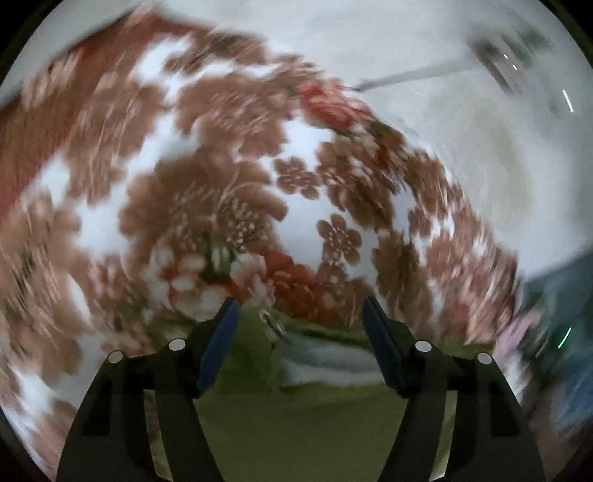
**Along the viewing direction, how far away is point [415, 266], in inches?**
About 17.4 inches.

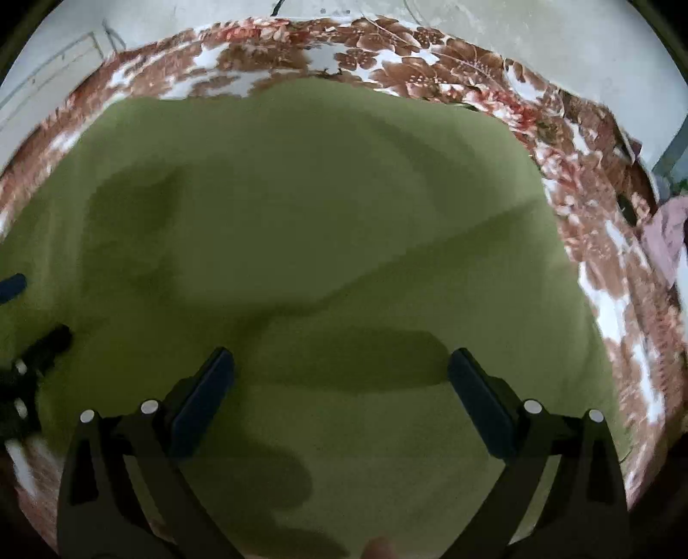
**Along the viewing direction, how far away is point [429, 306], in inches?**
About 5.9 inches.

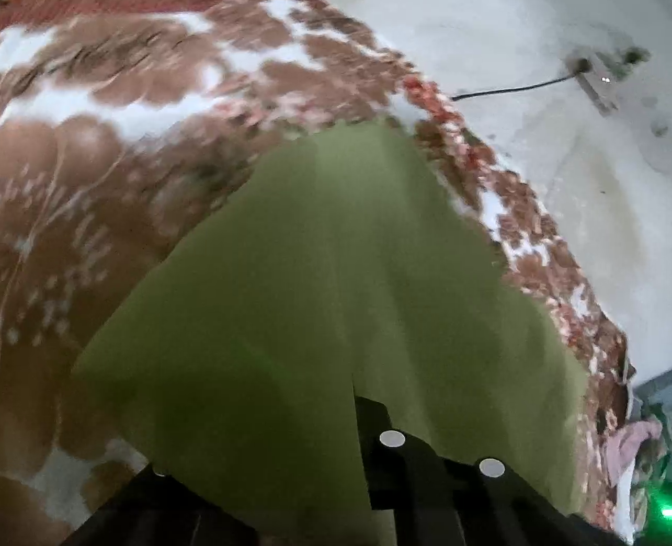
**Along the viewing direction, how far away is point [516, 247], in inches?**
About 23.8 inches.

